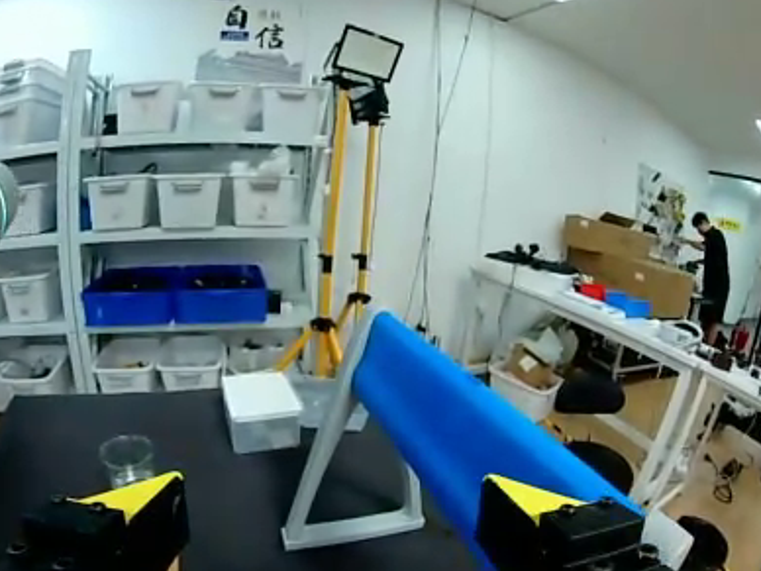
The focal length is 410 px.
<question>Width across the white box seen at <263, 407>, please.
1: 8.8 in
2: 4.2 in</question>
<answer>2</answer>
